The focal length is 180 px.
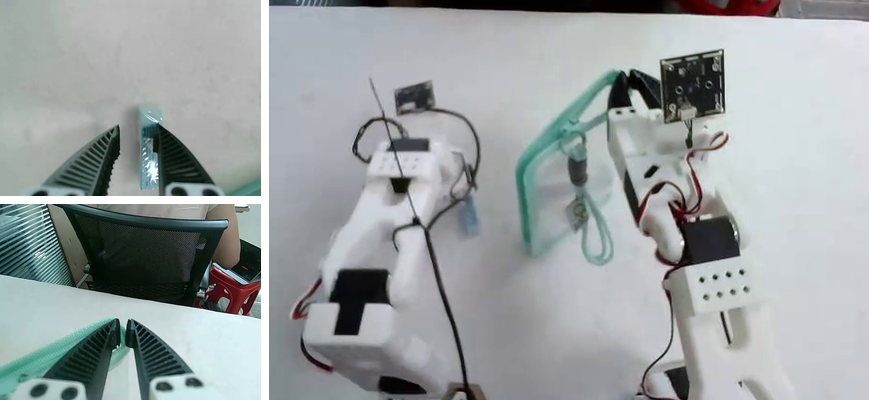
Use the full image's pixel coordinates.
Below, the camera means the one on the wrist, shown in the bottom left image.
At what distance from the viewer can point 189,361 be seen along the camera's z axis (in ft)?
1.057

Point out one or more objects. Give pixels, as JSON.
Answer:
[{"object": "red stool", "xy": [228, 292]}, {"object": "black mesh chair", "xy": [143, 257]}]

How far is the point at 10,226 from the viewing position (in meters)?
0.878

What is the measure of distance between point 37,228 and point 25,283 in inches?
29.68

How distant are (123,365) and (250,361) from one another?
22.3cm

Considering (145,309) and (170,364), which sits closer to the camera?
(170,364)

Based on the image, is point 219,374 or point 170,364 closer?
point 170,364

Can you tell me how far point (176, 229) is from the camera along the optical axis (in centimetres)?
49.3

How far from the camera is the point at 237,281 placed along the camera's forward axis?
1.088m

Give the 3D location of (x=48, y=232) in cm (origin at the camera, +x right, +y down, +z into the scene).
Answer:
(-53.5, -42.9, 114.4)

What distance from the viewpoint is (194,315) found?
1.276ft

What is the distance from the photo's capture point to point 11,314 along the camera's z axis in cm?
39.1

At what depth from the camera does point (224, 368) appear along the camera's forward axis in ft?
1.033

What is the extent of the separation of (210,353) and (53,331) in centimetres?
29.9

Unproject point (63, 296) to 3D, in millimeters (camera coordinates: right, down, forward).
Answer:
(-164, -13, 424)

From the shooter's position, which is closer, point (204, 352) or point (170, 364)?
point (170, 364)

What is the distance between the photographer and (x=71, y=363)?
9.2 cm

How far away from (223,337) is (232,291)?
2.941ft
